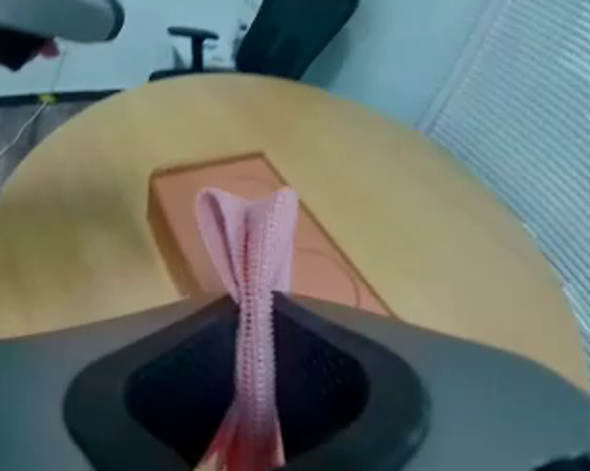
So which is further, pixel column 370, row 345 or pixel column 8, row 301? Pixel column 8, row 301 sits farther back.
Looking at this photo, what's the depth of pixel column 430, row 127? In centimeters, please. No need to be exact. Its depth is about 90cm.
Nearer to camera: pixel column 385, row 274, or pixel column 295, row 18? Pixel column 385, row 274 is closest.
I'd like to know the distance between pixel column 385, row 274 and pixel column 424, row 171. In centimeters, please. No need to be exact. 36cm
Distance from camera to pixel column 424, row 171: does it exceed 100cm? no
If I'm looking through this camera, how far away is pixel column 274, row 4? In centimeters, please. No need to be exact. Maybe 102cm.
